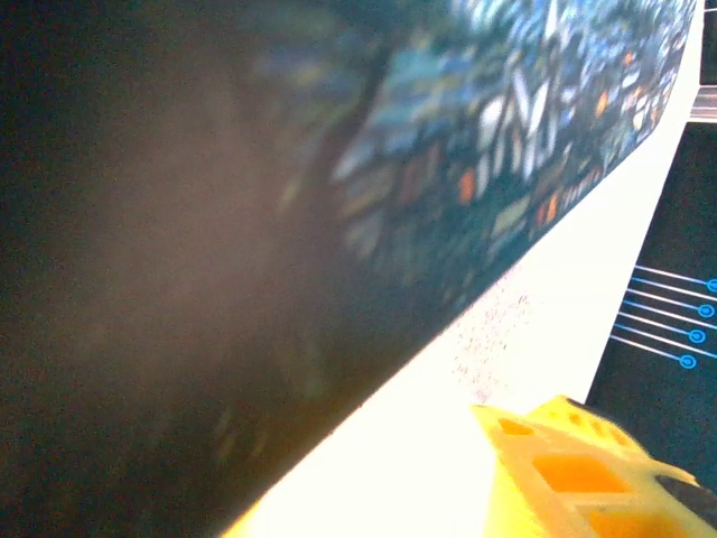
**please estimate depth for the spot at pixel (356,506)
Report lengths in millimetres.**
approximately 193 millimetres

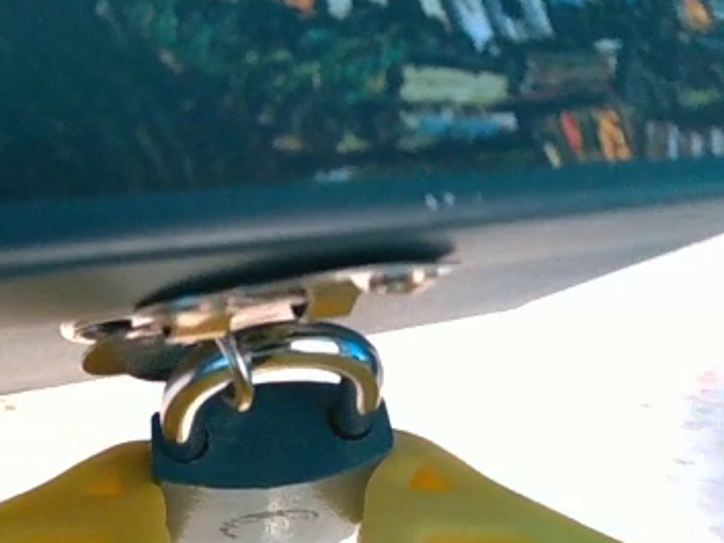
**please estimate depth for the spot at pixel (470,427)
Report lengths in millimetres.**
approximately 191 millimetres

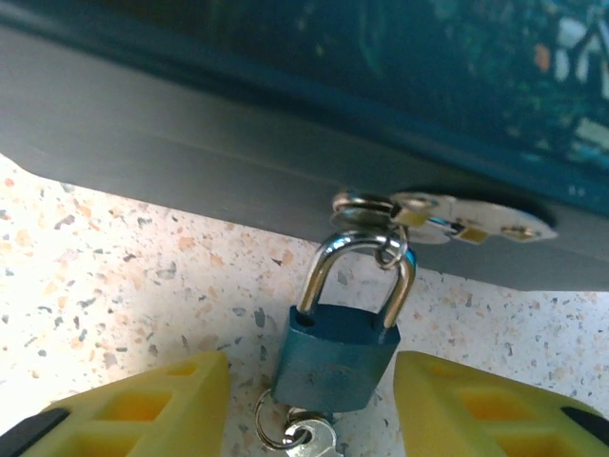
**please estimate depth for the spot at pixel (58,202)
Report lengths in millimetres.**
approximately 91 millimetres

